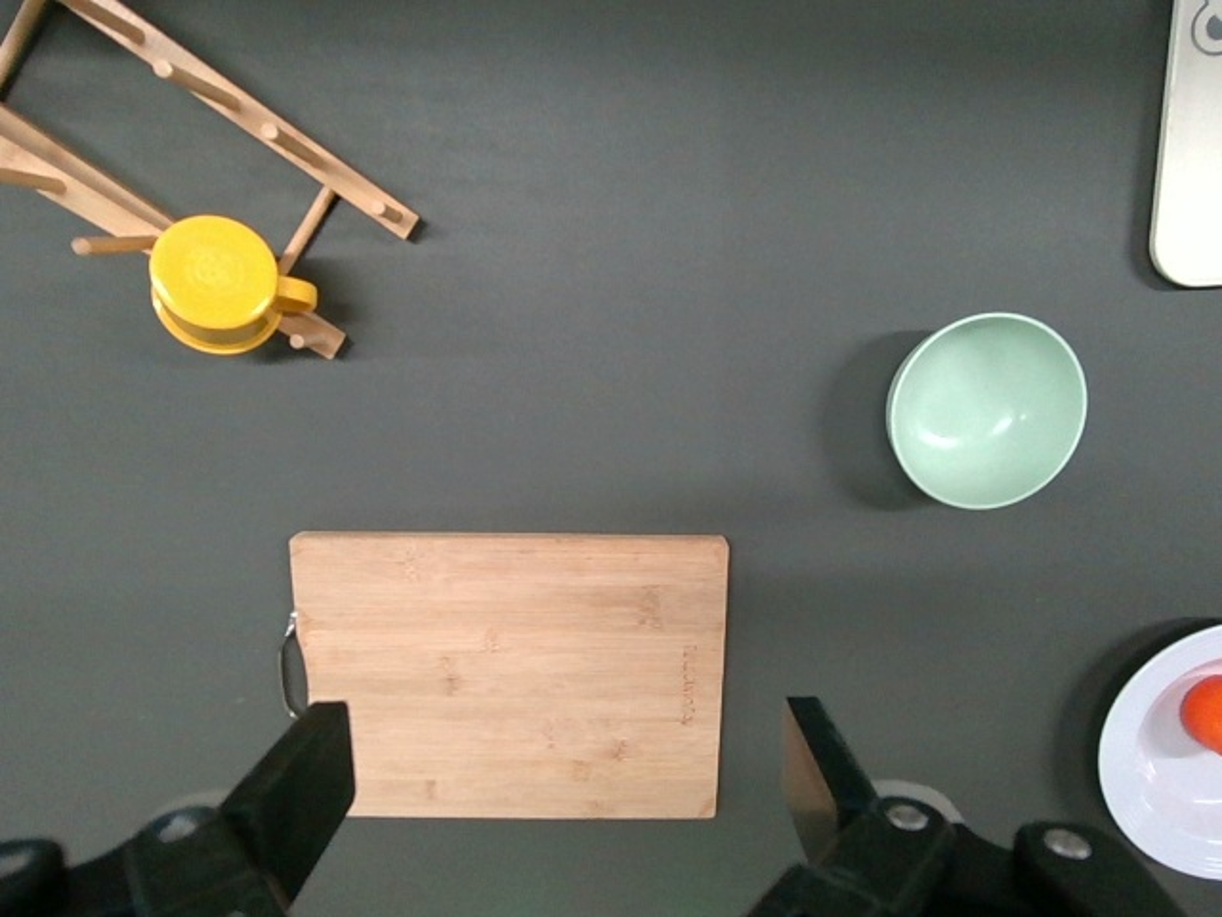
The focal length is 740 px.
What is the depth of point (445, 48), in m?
0.501
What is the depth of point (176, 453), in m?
0.553
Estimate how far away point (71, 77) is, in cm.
49.9
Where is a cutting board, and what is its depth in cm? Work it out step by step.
Pixel: (524, 677)
Opposite edges: (306, 673), (721, 678)
Size in pixels = √((721 - 306)² + (678 - 673)²) = 415 px
Real size ≈ 32.5 cm
Distance = focal length · real size / size in pixels = 740 · 32.5 / 415 = 58.0 cm
